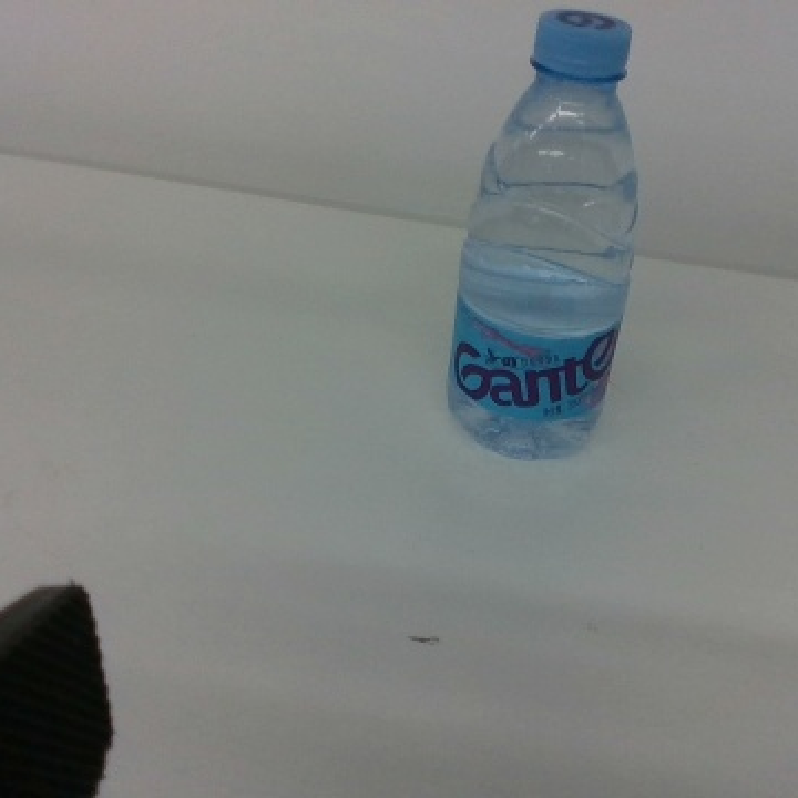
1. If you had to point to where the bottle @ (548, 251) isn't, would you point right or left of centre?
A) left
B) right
A
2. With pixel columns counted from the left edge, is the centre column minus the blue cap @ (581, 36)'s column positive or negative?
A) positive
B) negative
B
